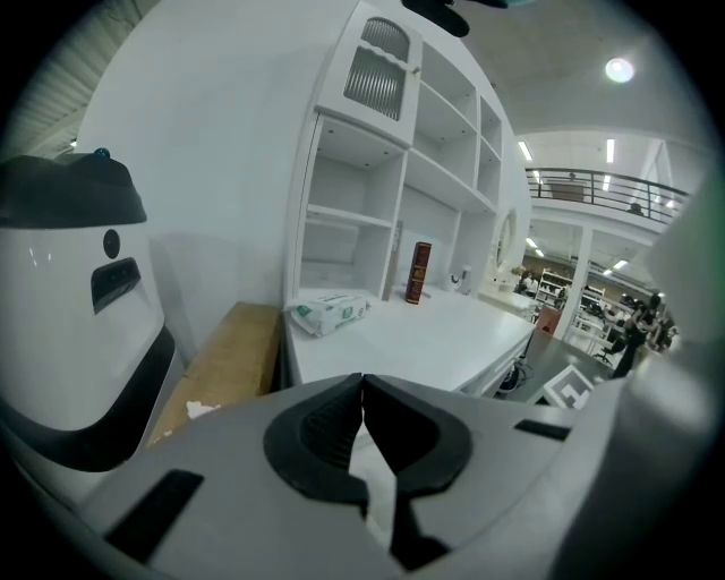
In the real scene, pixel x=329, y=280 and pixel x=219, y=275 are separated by 435 millimeters, point to point.
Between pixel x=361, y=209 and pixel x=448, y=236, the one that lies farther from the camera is pixel x=448, y=236.
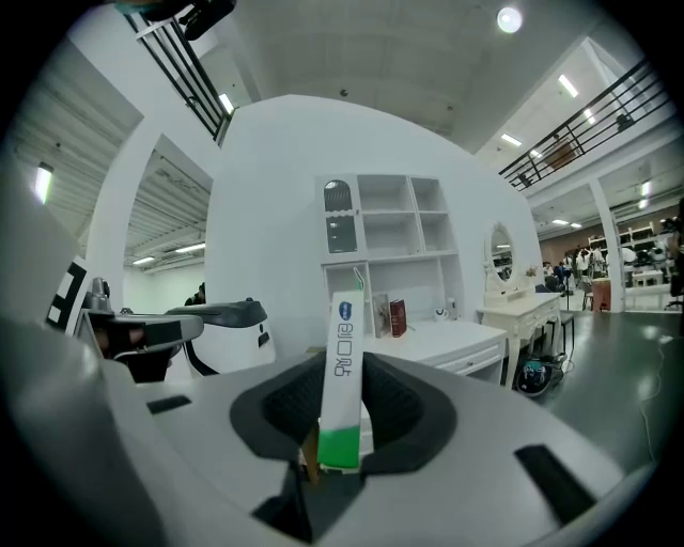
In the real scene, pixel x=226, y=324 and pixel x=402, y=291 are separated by 1219 millimeters, point to point.
